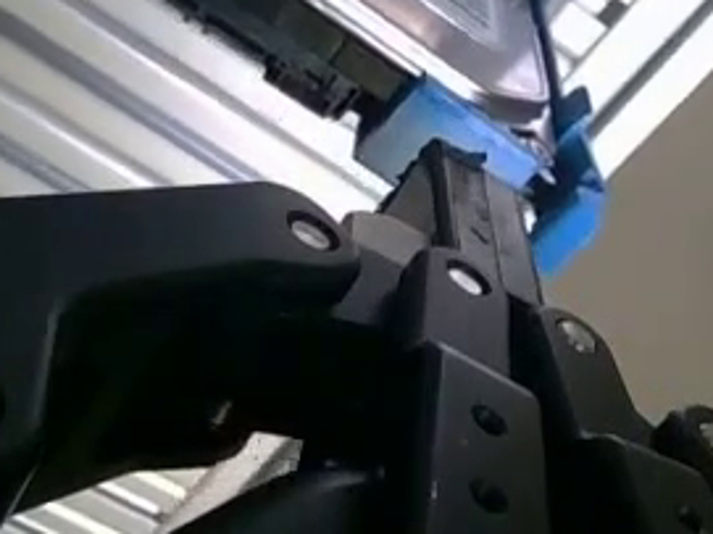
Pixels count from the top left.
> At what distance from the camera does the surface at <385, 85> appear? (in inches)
6.9 inches
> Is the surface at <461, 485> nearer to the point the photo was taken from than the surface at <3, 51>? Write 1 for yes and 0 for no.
1
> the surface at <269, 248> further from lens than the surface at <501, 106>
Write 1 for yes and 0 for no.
0
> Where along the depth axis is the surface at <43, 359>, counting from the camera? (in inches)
3.2 inches
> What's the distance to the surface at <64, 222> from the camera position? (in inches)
3.7 inches
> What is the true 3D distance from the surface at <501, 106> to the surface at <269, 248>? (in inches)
3.4 inches
